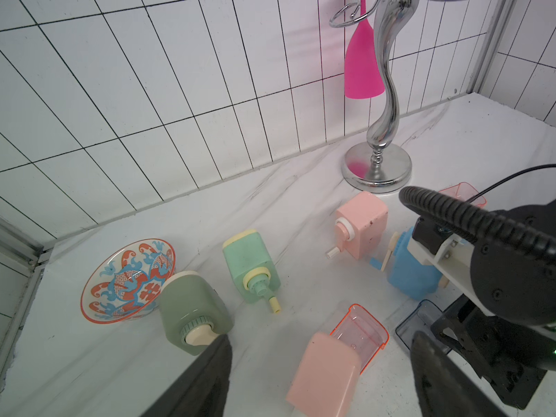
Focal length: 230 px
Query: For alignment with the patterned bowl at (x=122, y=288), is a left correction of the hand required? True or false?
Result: true
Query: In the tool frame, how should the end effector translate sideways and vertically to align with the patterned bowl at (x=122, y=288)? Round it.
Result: 11 inches to the left, then 7 inches down
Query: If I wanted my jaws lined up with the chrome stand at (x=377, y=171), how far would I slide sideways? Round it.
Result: 5 inches to the right
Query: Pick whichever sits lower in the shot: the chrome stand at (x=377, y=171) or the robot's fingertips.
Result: the robot's fingertips
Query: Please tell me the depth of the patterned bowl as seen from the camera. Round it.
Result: approximately 14 inches
